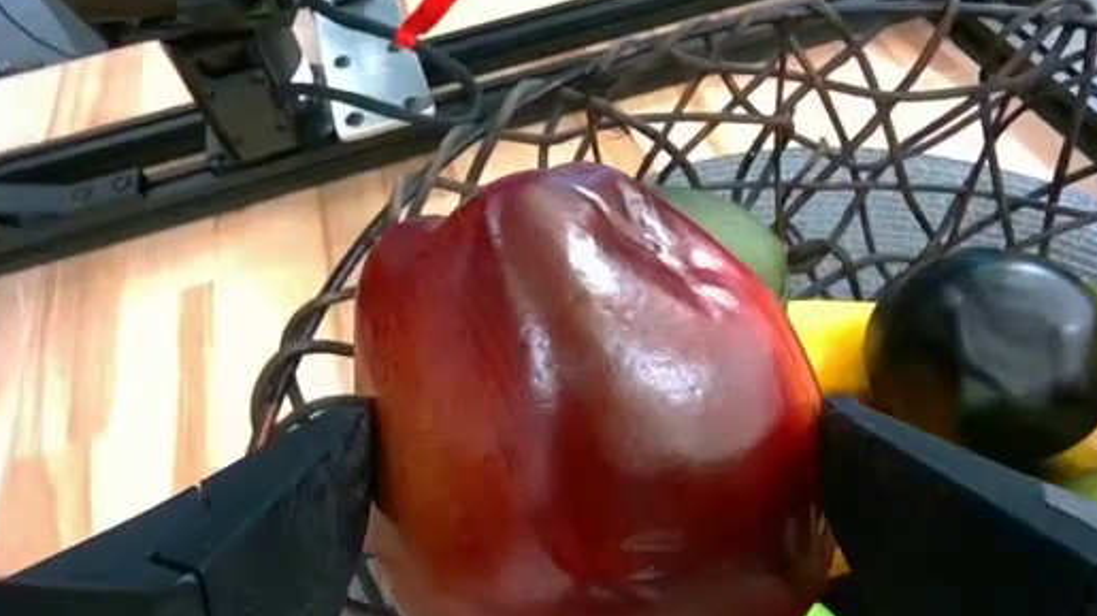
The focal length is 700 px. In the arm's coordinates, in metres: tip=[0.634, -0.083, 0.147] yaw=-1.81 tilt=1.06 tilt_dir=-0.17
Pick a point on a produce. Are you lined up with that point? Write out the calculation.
Produce: at (601, 542)
Going straight down, the gripper lands at: (614, 434)
Offset right in the image ≈ -0.002 m
Offset up in the image ≈ -0.022 m
Image right, in the arm's axes = (cos(yaw), sin(yaw)) = (cos(-1.81), sin(-1.81)) = (-0.237, -0.972)
Image up, in the arm's axes = (-sin(yaw), cos(yaw)) = (0.972, -0.237)
Move = offset right × image right + offset up × image up = -0.002 × (-0.237, -0.972) + (-0.022) × (0.972, -0.237) = (-0.021, 0.007) m
Goal = tip + move = (0.634, -0.083) + (-0.021, 0.007) = (0.613, -0.076) m
Distance to move = √((-0.021)² + 0.007²) = 0.022 m
Lined up (within 0.02 m)? 0.022 ≥ 0.02, so no
